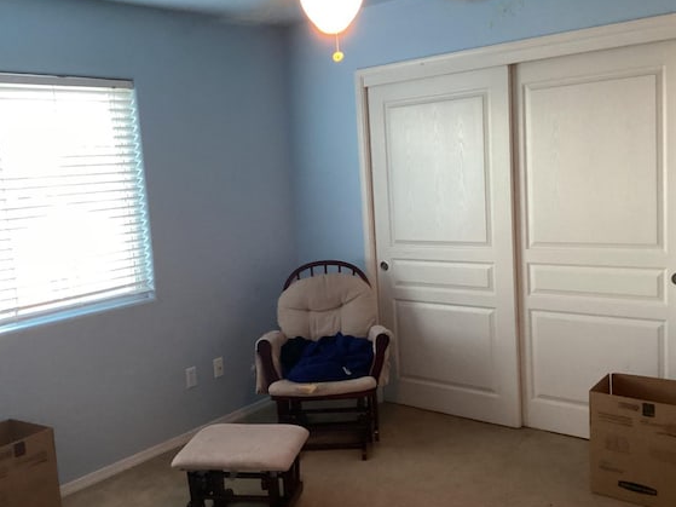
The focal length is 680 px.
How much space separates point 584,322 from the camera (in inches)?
132

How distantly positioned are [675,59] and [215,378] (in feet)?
9.33

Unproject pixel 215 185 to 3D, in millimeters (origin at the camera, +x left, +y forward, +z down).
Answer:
(703, 3888, -390)

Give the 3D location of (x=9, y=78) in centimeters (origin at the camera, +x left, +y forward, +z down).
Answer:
(143, 293, -76)

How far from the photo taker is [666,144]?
9.84 ft

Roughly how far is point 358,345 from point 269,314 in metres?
0.88

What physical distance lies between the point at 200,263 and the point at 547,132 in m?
1.98

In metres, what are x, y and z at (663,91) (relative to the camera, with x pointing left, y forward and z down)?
(-1.42, 2.98, -0.71)

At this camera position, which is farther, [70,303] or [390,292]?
[390,292]

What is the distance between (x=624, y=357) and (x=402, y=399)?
1.36 meters

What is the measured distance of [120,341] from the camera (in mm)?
3400

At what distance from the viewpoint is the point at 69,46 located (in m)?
3.16

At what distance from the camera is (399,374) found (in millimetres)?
4102

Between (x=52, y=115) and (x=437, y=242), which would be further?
(x=437, y=242)

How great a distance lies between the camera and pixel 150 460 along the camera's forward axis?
351 centimetres

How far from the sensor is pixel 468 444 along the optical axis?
348 cm

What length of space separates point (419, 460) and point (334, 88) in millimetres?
2195

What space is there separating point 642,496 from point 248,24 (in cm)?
321

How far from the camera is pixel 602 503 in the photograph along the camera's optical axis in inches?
111

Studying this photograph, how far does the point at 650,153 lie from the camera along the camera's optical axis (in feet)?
10.0

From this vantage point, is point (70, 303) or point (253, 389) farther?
point (253, 389)
